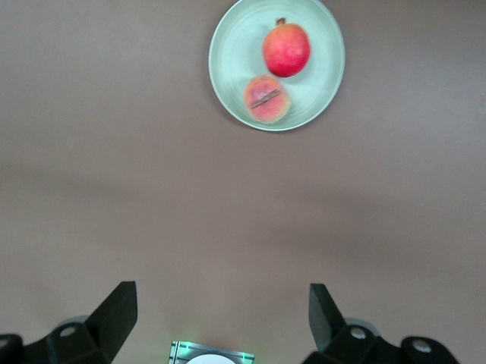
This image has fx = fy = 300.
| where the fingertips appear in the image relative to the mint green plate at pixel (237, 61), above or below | below |
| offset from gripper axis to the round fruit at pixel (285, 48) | right: 8 centimetres / up: 23 centimetres |
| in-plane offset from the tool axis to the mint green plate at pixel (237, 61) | right: 0 centimetres / up: 23 centimetres |
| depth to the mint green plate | 51 centimetres |
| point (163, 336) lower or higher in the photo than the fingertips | lower |
